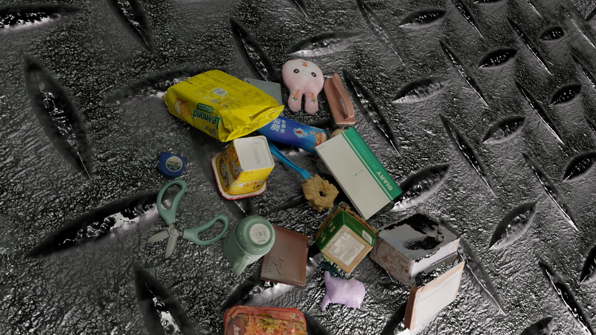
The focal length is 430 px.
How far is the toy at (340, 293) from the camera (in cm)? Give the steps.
Endpoints: (325, 291), (365, 291)
Physical size ≈ 8.8 cm
Size in pixels = 365 - 325 = 40 px
Depth = focal length × physical size / size in pixels = 430 × 8.8 / 40 = 94.6 cm
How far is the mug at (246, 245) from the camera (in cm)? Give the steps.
Endpoints: (226, 258), (271, 223)
Physical size ≈ 11.3 cm
Size in pixels = √((271 - 226)² + (258 - 223)²) = 57 px
Depth = focal length × physical size / size in pixels = 430 × 11.3 / 57 = 85.2 cm
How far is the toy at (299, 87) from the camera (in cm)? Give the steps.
Endpoints: (308, 60), (308, 114)
Physical size ≈ 14.3 cm
Size in pixels = 114 - 60 = 54 px
Depth = focal length × physical size / size in pixels = 430 × 14.3 / 54 = 113.9 cm
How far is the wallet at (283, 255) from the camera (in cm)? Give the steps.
Endpoints: (291, 230), (281, 283)
Physical size ≈ 11.7 cm
Size in pixels = √((291 - 281)² + (283 - 230)²) = 54 px
Depth = focal length × physical size / size in pixels = 430 × 11.7 / 54 = 93.2 cm
